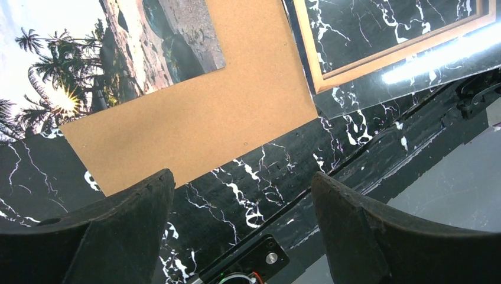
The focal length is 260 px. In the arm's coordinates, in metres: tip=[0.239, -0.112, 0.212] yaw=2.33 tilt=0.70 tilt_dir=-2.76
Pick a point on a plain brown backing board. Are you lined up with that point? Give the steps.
Plain brown backing board: at (190, 126)
Where the gripper would land, going straight down: (199, 125)
Gap right in the image ~ -0.011 m
Gap up in the image ~ -0.002 m
Image right, in the arm's axes = (cos(yaw), sin(yaw)) = (cos(2.33), sin(2.33)) = (-0.688, 0.725)
Image up, in the arm's axes = (-sin(yaw), cos(yaw)) = (-0.725, -0.688)
Move = gap right * image right + gap up * image up = -0.011 * (-0.688, 0.725) + (-0.002) * (-0.725, -0.688) = (0.009, -0.007) m
New position = tip + move = (0.239, -0.112) + (0.009, -0.007) = (0.248, -0.119) m
Length of the move = sqrt(0.009**2 + (-0.007)**2) = 0.011 m
Lined up (within 0.02 m)? 0.011 < 0.02, so yes
